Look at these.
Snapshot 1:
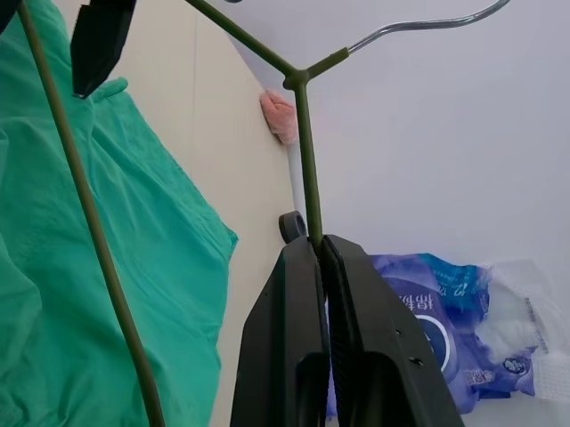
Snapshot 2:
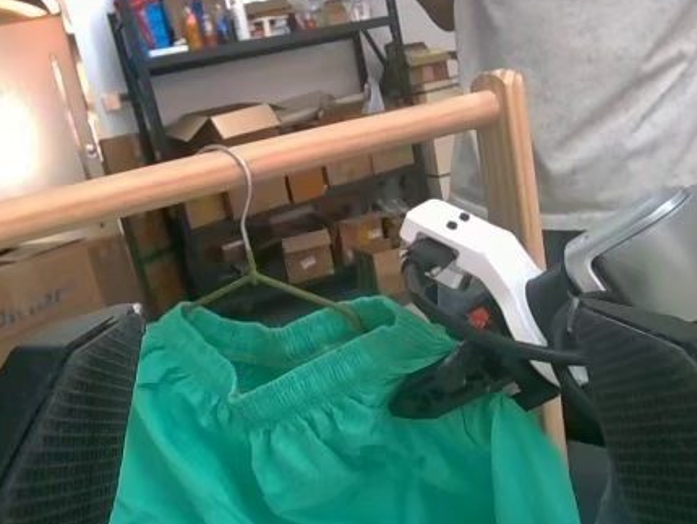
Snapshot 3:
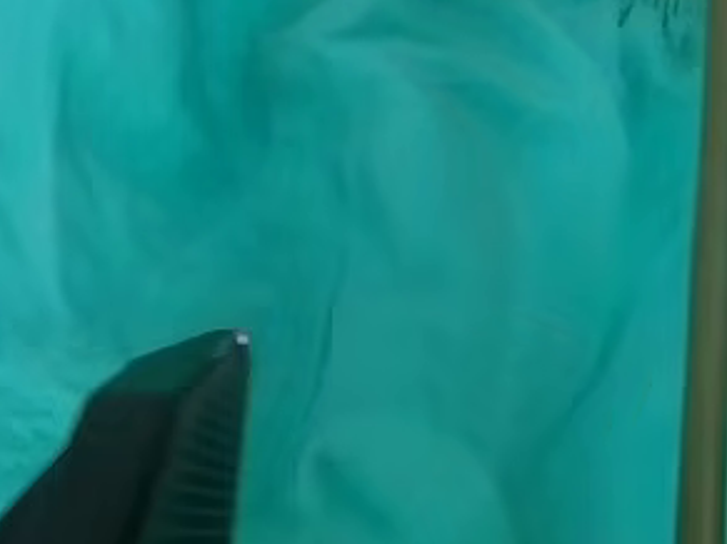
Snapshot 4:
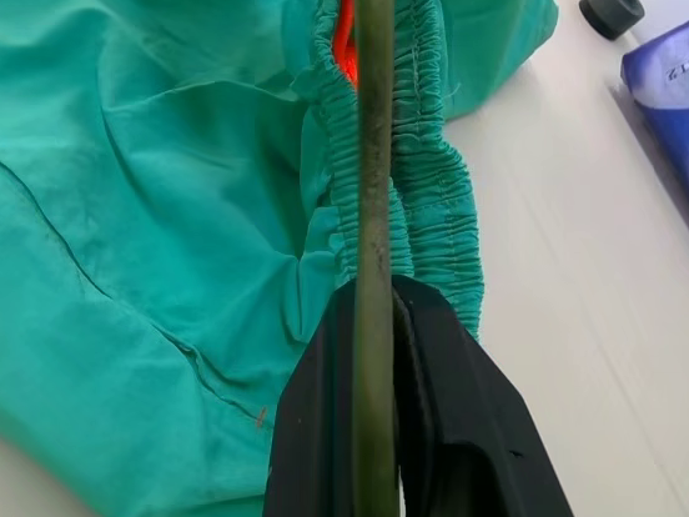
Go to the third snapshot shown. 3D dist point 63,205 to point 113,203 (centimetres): 0.9
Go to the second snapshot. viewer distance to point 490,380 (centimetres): 31.4
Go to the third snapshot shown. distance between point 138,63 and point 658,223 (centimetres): 10.7
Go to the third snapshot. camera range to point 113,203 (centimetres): 17.9
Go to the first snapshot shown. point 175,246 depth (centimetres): 35.7
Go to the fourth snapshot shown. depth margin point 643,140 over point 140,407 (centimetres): 31.6
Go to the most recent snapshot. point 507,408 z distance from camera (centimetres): 6.6
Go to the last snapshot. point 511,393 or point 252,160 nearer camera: point 511,393
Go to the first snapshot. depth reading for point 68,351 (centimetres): 21.4
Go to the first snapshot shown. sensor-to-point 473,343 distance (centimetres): 47.6
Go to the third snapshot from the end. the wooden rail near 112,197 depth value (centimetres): 39.0
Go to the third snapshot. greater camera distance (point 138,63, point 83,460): point 138,63
